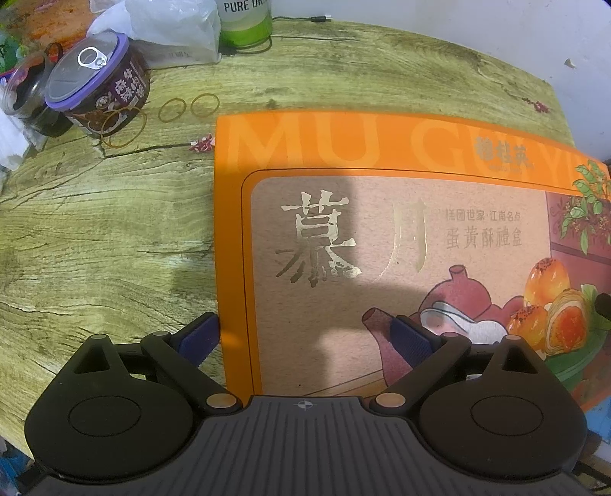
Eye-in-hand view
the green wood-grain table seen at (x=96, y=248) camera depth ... 8.5 inches
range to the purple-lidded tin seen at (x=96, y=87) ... 6.5 inches
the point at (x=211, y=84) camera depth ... 9.6 inches
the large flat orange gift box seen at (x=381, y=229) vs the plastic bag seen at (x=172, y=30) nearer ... the large flat orange gift box
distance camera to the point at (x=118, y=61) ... 6.7 inches
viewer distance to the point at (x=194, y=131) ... 9.2 inches
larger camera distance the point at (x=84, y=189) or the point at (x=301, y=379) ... the point at (x=84, y=189)
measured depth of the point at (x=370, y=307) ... 5.4 inches
